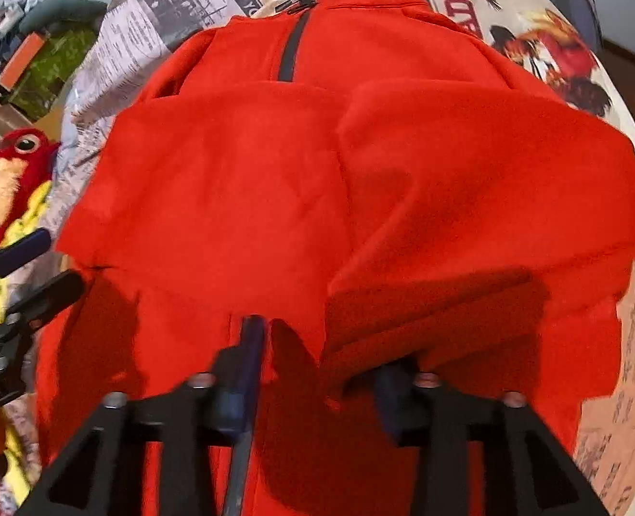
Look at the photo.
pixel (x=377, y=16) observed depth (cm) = 16
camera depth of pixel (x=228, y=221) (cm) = 15
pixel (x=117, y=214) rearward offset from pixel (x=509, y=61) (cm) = 5
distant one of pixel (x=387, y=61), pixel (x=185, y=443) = pixel (x=387, y=61)
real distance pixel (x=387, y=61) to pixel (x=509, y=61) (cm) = 10
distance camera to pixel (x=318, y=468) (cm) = 11
